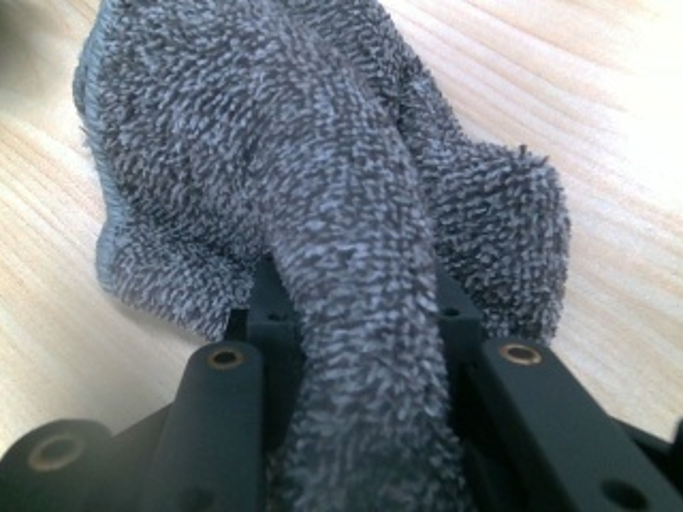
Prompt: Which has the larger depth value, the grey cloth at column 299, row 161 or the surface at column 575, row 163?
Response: I think the surface at column 575, row 163.

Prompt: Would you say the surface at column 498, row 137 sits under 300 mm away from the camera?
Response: Yes

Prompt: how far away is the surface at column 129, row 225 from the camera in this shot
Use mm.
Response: Looks like 99 mm.

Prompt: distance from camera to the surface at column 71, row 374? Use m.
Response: 0.106 m.

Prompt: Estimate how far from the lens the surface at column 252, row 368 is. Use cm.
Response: Roughly 6.8 cm from the viewpoint.

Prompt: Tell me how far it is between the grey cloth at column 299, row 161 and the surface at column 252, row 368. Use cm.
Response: Around 3.8 cm, point to point.

